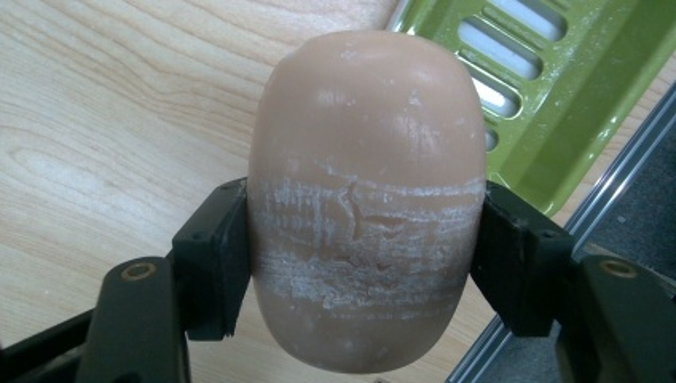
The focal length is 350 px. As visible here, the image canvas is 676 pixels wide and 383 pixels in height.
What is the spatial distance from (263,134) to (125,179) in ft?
0.40

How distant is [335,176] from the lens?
0.07 m

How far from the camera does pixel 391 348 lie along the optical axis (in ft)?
0.26

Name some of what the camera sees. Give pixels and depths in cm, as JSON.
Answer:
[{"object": "green slotted soap dish", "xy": [558, 102], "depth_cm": 15.0}]

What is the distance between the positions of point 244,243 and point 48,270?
0.503ft

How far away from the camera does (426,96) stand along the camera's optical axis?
0.07 m

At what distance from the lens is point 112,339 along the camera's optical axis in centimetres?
5.1

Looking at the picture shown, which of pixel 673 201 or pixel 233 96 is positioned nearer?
pixel 233 96

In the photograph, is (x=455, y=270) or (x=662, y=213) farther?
(x=662, y=213)

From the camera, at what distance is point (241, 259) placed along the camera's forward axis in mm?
79

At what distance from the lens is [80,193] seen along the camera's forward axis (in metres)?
0.16

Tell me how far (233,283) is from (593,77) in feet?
0.52

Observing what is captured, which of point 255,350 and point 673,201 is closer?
point 255,350

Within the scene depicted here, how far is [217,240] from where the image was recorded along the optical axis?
0.07 meters

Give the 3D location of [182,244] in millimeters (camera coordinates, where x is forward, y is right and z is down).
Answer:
(66, -29, 10)

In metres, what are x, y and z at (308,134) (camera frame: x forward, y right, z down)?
(0.067, -0.006, -0.011)

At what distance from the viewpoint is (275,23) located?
0.14m
